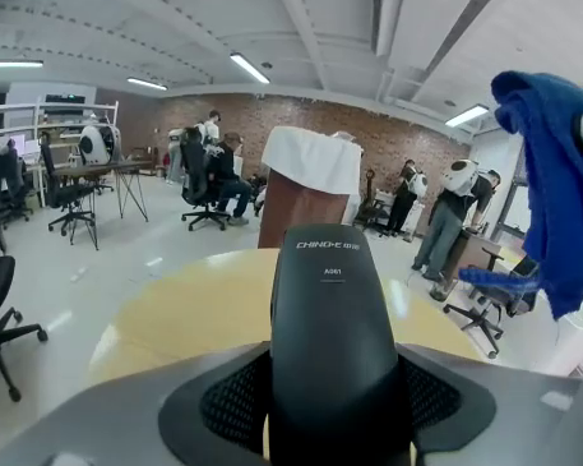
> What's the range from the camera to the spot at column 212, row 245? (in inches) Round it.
Maybe 77 inches.
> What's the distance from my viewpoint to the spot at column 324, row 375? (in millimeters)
78 millimeters or so.
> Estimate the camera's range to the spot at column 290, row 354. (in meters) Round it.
0.09 meters, roughly.
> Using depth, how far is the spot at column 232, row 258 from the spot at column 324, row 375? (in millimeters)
Roughly 383 millimeters.
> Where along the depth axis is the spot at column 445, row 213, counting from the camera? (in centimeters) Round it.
167 centimeters.
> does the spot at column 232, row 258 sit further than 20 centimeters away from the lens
yes
